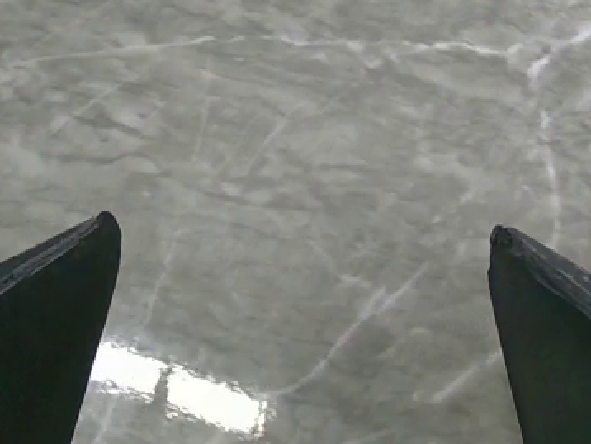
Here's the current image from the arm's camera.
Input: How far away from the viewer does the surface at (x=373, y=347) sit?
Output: 27.3 cm
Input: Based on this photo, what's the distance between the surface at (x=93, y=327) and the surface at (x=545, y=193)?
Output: 23.9 cm
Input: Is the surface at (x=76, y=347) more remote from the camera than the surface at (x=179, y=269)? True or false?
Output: False
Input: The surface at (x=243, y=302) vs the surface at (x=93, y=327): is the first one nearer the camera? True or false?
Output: False
